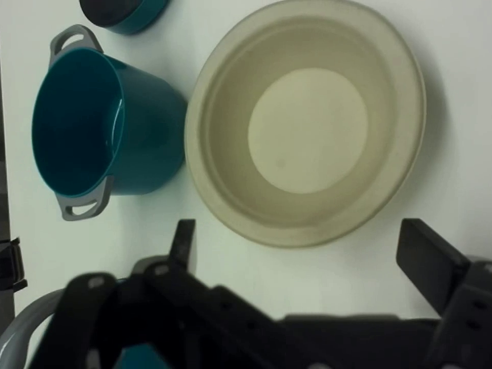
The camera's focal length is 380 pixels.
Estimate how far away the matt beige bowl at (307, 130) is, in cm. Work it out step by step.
Physical size ≈ 15.6 cm
Edges: (186, 123), (424, 123)
Apparent size = 424 − 186 = 238 px
Depth = focal length × physical size ÷ apparent size = 380 × 15.6 ÷ 238 = 24.9 cm
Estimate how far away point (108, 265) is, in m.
0.374
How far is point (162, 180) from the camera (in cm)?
32.0
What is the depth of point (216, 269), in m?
0.302
